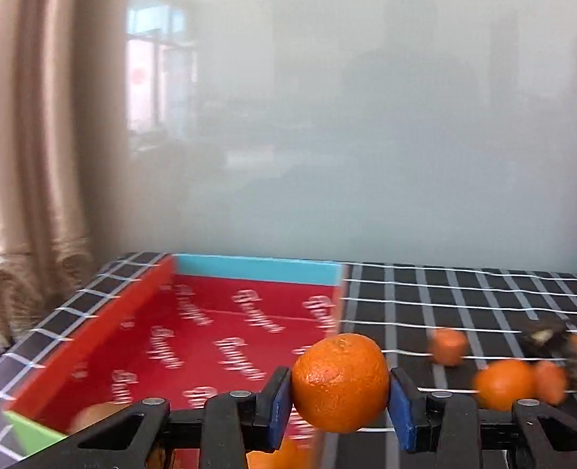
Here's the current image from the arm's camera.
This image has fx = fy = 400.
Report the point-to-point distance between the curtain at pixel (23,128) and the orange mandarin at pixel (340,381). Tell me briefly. 23.3 inches or so.
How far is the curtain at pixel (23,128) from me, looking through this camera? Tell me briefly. Somewhere near 19.0 inches.
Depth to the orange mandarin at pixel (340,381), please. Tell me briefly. Roughly 4.5 inches from the viewpoint.
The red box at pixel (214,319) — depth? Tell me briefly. Looks like 14.5 inches.
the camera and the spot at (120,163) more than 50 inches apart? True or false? false
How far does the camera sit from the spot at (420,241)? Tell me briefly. I'd estimate 20.6 inches.
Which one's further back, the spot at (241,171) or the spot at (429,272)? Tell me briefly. The spot at (241,171) is further away.
